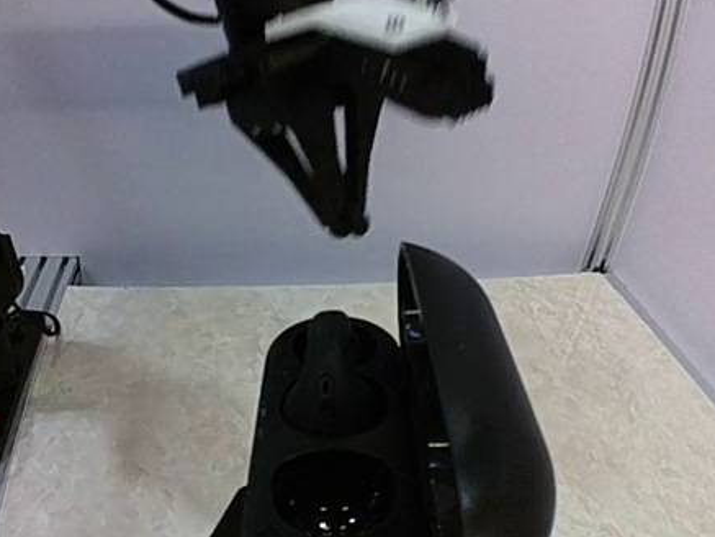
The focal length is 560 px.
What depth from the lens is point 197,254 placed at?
2.204 ft

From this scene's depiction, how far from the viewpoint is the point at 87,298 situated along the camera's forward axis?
57.2 cm

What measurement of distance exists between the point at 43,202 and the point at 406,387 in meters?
0.644

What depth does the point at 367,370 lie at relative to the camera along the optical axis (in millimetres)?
88

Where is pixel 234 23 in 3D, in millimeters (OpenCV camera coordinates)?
(-54, -108, 227)

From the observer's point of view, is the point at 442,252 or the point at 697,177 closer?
the point at 697,177

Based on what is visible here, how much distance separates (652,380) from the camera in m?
0.566

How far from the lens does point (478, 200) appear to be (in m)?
0.708

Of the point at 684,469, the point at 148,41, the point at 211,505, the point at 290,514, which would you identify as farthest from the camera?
the point at 148,41

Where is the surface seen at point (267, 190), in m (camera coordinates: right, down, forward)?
(-0.105, -0.091, 0.643)

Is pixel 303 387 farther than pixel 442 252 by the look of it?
No

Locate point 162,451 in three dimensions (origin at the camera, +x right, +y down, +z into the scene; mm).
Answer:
(-158, 153, 427)

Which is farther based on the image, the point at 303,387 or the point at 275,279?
the point at 275,279

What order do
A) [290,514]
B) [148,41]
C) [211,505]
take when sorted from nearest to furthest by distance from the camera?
[290,514], [211,505], [148,41]

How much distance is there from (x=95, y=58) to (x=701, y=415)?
2.496 feet

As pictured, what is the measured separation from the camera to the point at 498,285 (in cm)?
69.8

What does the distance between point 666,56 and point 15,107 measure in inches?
31.65

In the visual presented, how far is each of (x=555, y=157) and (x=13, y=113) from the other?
67.2cm

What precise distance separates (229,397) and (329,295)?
193 mm

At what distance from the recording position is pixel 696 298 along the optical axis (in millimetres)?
615

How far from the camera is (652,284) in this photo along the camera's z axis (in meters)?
0.697

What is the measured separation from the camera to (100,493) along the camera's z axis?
0.379 metres

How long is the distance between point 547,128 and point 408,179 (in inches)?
7.62
